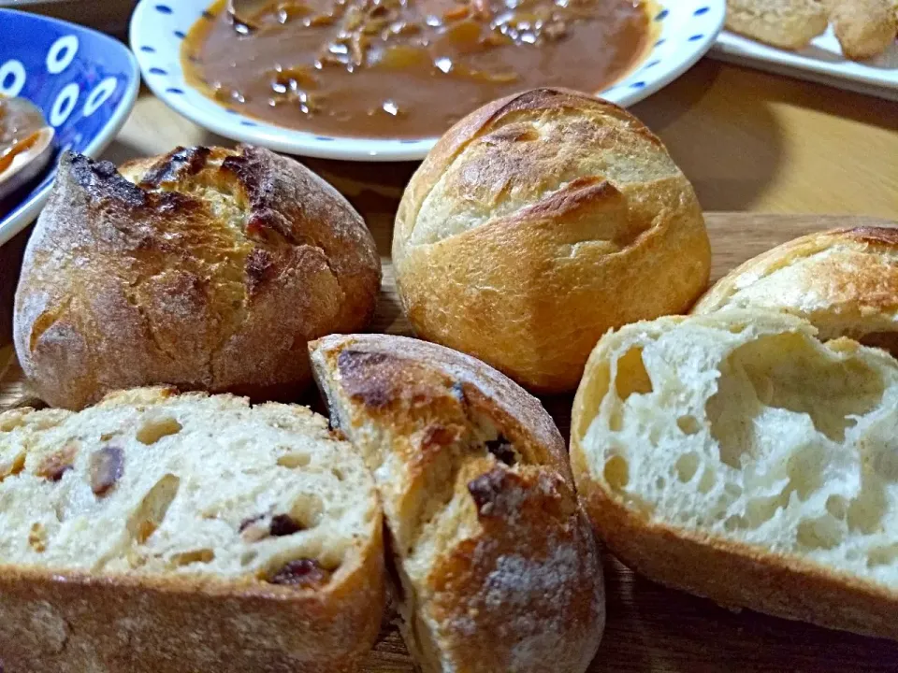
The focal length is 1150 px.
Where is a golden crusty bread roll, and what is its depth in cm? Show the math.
Location: (188, 275)
Endpoints: (17, 303), (373, 247)
Size in pixels = sqrt((373 - 17)^2 + (303 - 247)^2) = 360 px
Physical size ≈ 9.0 cm
Depth = focal length * physical size / size in pixels = 1150 * 9.0 / 360 = 28.8 cm
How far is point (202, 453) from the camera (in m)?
0.258
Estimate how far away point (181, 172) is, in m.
0.301
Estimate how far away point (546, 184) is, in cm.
28.9
